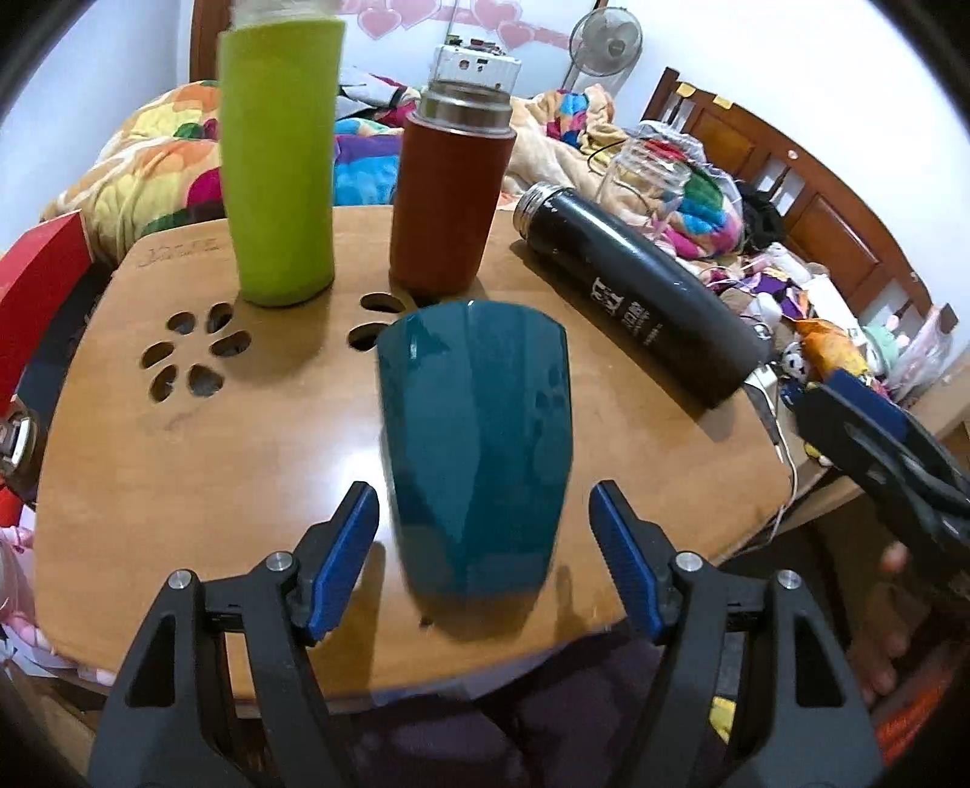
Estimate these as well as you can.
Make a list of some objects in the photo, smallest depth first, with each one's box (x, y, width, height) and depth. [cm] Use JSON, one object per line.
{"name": "red thermos bottle", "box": [390, 81, 126, 217], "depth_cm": 15.0}
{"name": "black bottle", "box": [513, 183, 258, 224], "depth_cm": 20.7}
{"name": "clear plastic jar", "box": [597, 138, 94, 101], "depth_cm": 24.6}
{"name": "clear plastic bag", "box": [631, 120, 113, 96], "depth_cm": 66.0}
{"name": "colorful blanket", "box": [506, 85, 237, 174], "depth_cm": 79.0}

